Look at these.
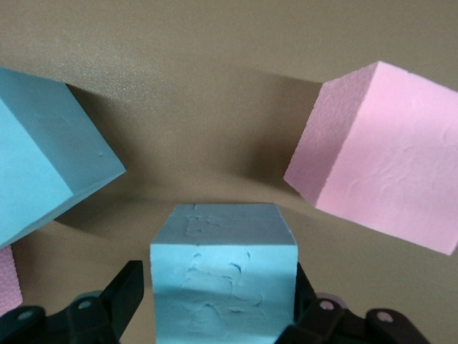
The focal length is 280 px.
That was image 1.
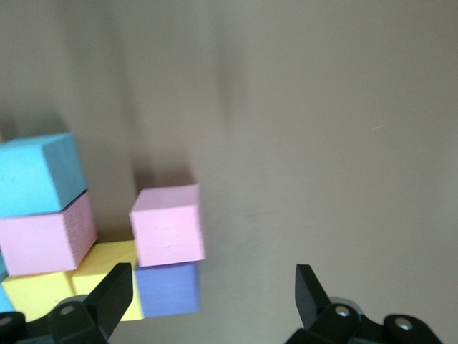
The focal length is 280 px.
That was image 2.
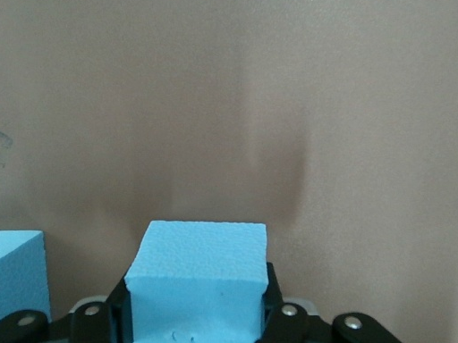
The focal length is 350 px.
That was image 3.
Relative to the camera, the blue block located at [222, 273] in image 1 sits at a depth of 113 millimetres.
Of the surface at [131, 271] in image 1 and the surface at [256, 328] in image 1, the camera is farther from the surface at [131, 271] in image 1.
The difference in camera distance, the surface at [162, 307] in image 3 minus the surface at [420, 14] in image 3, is -40 millimetres.
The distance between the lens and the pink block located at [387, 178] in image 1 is 107 millimetres.
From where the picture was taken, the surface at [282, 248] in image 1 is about 111 millimetres away.
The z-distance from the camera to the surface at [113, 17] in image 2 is 256 millimetres.
